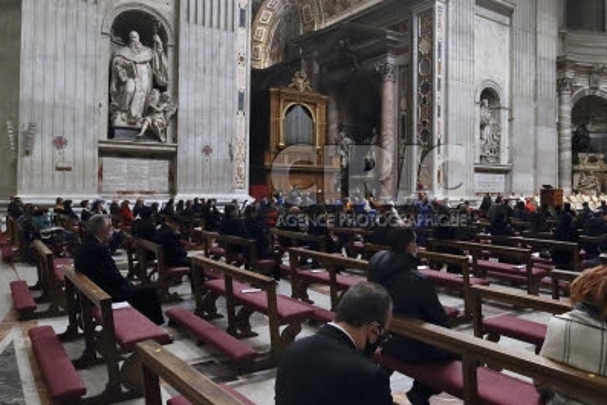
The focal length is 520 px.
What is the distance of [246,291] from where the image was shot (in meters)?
4.55

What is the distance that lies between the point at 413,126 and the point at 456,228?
931cm

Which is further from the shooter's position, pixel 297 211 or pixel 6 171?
pixel 297 211

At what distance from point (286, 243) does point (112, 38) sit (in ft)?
19.8

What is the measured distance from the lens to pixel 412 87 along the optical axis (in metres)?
16.6

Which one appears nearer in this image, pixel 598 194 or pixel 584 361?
pixel 584 361

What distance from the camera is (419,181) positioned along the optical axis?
15982 millimetres

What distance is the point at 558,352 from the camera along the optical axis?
1.86 metres

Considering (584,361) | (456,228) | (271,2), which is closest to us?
(584,361)

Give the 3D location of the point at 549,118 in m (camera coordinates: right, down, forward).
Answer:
(9.14, -3.11, 18.05)

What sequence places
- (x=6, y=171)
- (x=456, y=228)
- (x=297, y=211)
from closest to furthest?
(x=456, y=228) < (x=6, y=171) < (x=297, y=211)

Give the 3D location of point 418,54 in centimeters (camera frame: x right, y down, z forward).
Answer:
(380, -486, 1642)

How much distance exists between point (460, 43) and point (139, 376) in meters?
15.4

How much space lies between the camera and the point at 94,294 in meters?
3.25

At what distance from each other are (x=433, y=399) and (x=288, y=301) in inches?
61.0

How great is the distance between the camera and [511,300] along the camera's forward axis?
3196 millimetres

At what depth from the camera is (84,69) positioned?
34.9 feet

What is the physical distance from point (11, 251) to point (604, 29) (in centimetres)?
2180

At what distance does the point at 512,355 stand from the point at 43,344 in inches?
120

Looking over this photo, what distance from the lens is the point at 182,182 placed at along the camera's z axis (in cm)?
1154

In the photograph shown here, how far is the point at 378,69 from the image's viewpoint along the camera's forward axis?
17659 mm

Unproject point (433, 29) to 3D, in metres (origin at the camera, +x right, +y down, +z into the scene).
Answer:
(4.16, -5.48, 15.81)

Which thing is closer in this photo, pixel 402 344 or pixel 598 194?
pixel 402 344
